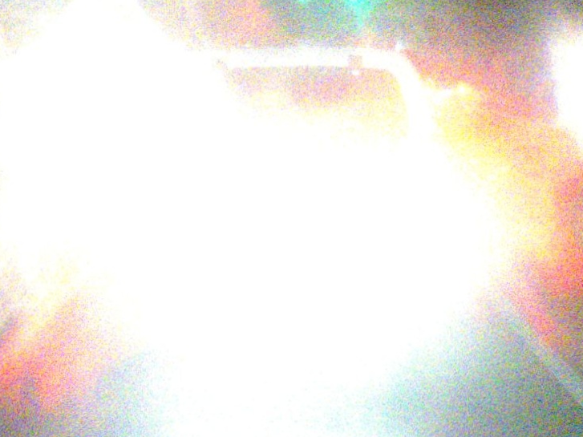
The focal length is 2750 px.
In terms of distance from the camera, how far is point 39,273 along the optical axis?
13.7 meters

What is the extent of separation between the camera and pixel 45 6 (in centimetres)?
1368

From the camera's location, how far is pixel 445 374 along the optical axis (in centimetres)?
1376

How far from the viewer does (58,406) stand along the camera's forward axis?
13778 millimetres

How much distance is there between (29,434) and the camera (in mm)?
13642

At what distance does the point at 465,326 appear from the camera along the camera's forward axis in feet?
45.3

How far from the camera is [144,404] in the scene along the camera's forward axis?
13.8 meters

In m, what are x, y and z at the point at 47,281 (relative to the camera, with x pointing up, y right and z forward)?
(-0.31, -1.21, 13.71)

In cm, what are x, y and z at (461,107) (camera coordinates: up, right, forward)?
(56, 86, 1386)

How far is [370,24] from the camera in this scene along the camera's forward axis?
1382 cm

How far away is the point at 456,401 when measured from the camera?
543 inches

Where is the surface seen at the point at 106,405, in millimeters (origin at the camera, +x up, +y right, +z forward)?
(-925, -925, 13762)
